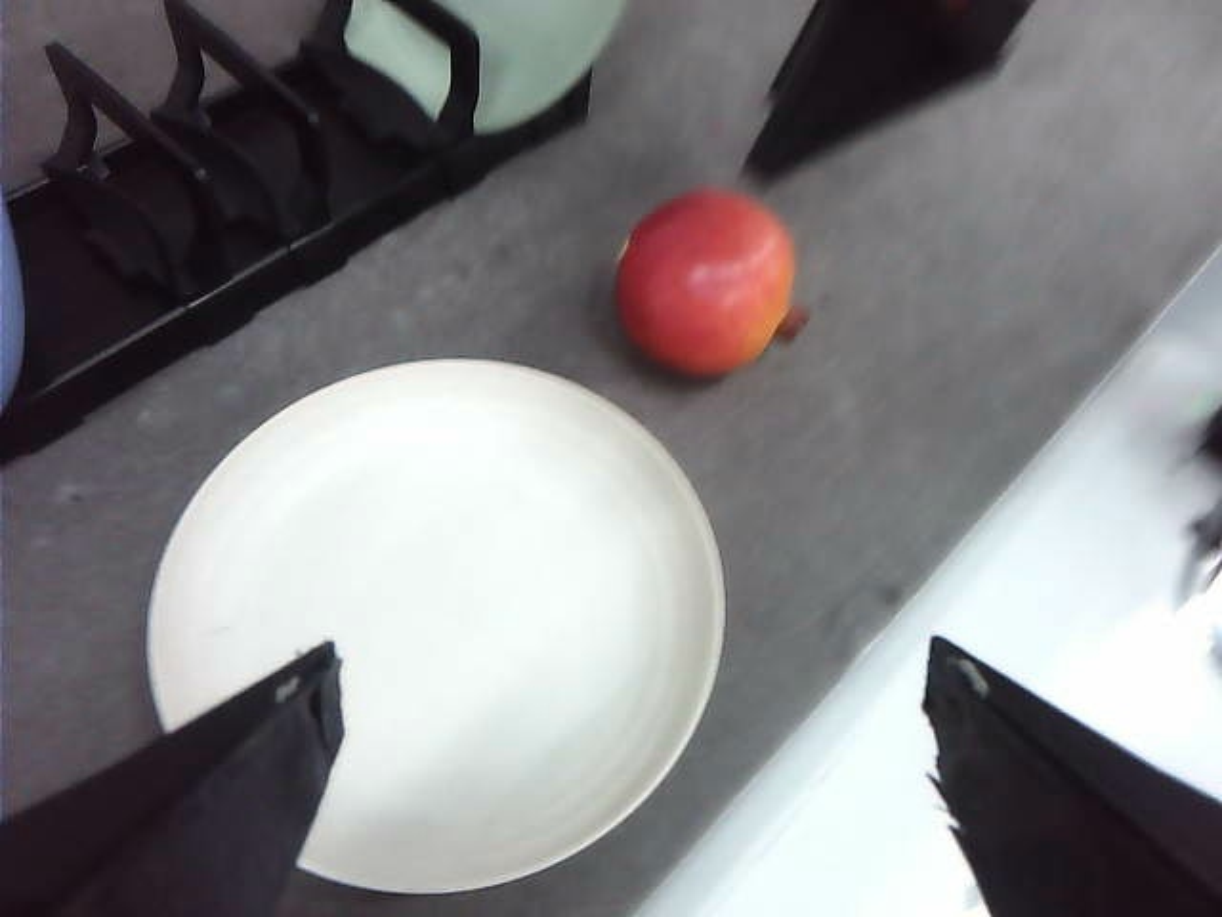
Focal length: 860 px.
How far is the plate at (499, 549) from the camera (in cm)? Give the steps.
True span ~ 20.4 cm
Edge pixels: (257, 428), (633, 809)
Span in pixels = sqrt((633 - 257)**2 + (809 - 428)**2) = 535 px
Depth = focal length * true span / span in pixels = 860 * 20.4 / 535 = 32.8 cm
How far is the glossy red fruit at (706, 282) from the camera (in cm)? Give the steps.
True span ~ 8.4 cm
Edge pixels: (628, 335), (786, 230)
Span in pixels = sqrt((786 - 628)**2 + (335 - 230)**2) = 190 px
Depth = focal length * true span / span in pixels = 860 * 8.4 / 190 = 38.0 cm
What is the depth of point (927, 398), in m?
0.43
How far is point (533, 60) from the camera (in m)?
0.43
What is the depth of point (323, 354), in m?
0.40
